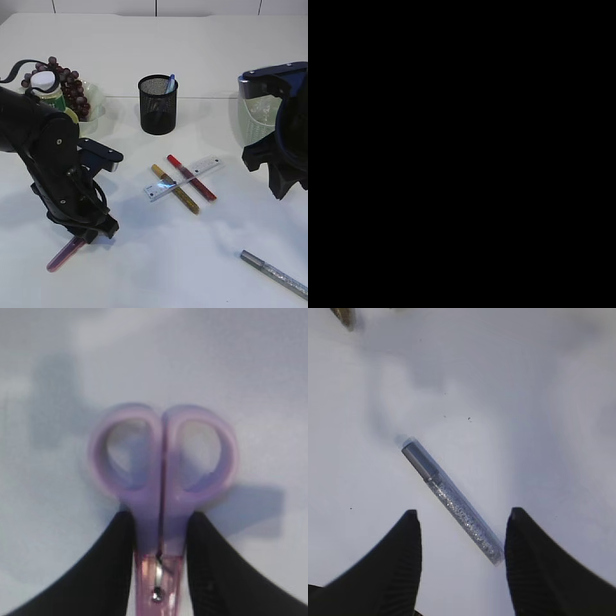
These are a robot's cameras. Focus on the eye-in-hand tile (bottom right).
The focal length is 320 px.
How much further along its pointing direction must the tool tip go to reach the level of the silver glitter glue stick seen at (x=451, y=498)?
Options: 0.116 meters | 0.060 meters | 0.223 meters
0.116 meters

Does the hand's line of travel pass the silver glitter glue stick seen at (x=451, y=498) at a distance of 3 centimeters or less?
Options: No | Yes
No

